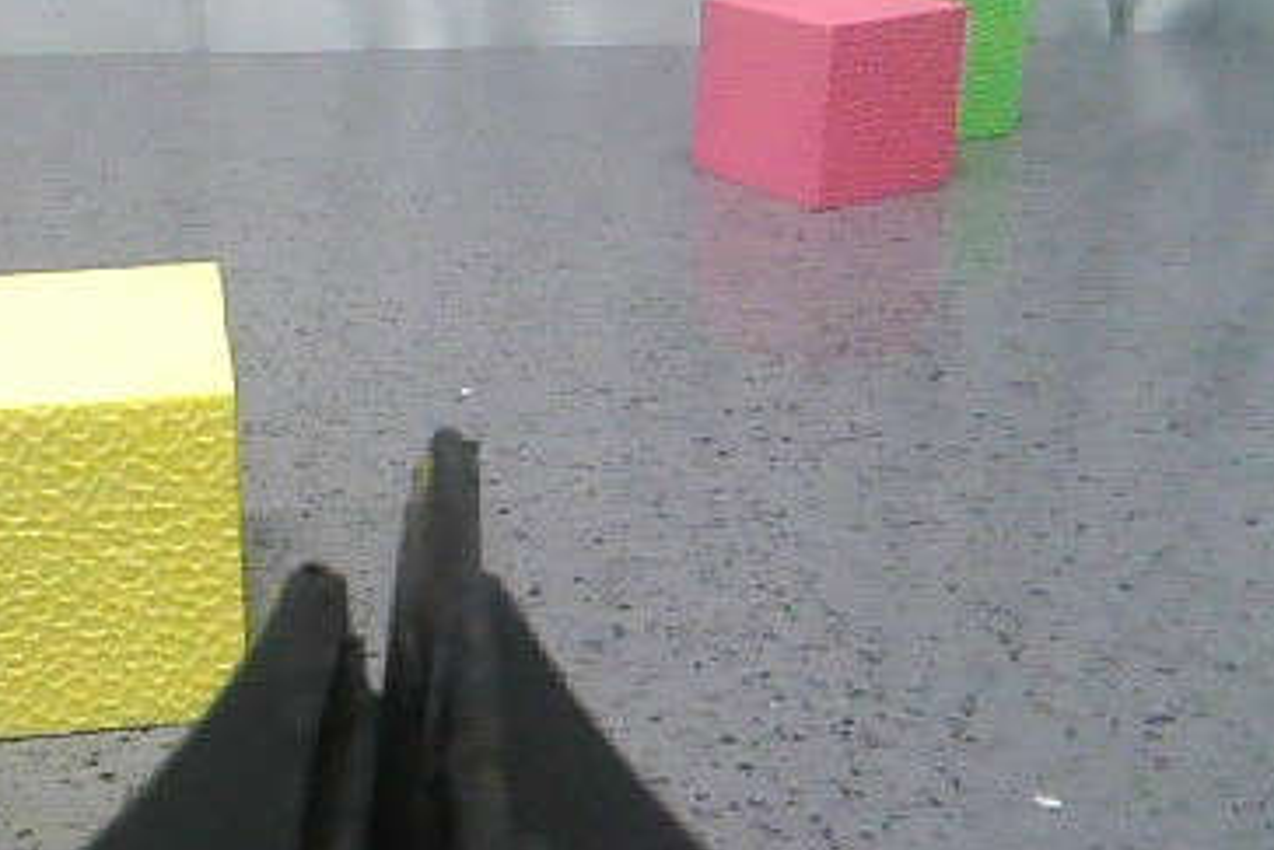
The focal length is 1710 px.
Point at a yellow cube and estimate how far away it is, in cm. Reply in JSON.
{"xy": [43, 466], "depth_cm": 26.5}
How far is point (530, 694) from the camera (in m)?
0.10
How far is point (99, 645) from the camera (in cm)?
27.7
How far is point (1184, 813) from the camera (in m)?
0.26
